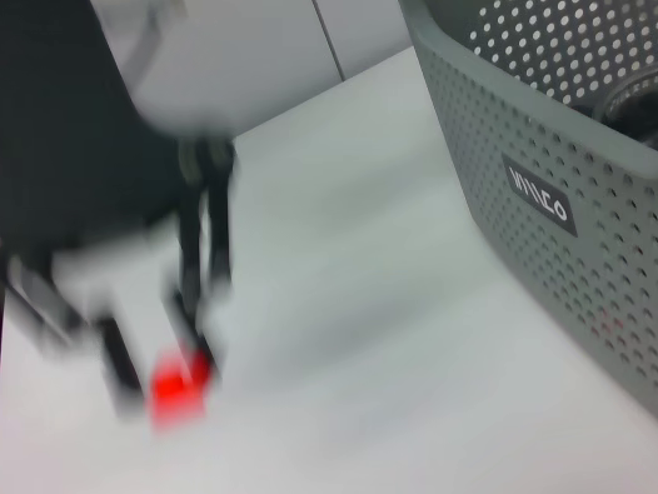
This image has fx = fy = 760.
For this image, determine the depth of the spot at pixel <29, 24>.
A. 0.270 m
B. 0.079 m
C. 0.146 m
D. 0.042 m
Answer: A
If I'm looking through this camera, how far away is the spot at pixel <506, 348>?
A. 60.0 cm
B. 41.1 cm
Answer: B
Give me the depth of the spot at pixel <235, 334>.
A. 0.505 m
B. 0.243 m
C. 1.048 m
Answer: A
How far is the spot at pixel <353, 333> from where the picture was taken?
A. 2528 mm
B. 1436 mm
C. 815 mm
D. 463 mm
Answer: D
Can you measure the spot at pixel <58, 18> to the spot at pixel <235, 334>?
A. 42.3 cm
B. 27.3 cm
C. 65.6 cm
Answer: B
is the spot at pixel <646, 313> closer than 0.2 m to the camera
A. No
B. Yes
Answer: A
